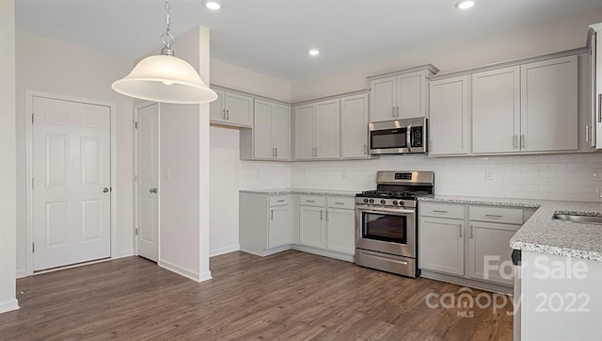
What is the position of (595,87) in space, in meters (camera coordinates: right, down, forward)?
(2.28, -0.64, 2.57)

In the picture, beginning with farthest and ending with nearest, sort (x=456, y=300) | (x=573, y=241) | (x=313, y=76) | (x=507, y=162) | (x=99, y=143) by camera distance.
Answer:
(x=313, y=76) → (x=99, y=143) → (x=507, y=162) → (x=456, y=300) → (x=573, y=241)

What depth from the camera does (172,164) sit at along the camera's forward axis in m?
3.98

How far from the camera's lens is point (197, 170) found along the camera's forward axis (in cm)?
360

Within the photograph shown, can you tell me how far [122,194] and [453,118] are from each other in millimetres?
4394

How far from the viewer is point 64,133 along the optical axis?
4.09 metres

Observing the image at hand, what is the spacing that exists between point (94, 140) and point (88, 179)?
20.0 inches

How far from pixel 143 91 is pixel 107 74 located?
3.00 m

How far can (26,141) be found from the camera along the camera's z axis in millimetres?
3793

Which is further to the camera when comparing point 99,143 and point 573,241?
point 99,143

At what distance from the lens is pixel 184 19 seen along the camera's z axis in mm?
3395

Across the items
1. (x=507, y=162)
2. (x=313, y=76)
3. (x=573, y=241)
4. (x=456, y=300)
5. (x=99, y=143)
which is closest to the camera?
(x=573, y=241)

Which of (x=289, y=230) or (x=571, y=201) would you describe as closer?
(x=571, y=201)

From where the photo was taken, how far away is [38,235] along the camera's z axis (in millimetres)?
3895

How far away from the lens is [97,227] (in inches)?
172

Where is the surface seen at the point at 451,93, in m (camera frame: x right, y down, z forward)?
(1.72, -0.88, 3.79)

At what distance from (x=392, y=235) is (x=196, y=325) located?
2.38 meters

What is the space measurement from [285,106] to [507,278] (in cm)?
377

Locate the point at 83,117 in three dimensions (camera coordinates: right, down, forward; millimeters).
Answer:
(-2781, -679, 4234)

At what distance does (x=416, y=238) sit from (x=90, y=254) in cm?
409

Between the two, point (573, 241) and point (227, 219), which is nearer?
point (573, 241)

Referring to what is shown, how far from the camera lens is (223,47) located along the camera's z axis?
421 cm

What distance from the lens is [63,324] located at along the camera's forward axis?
2600 mm
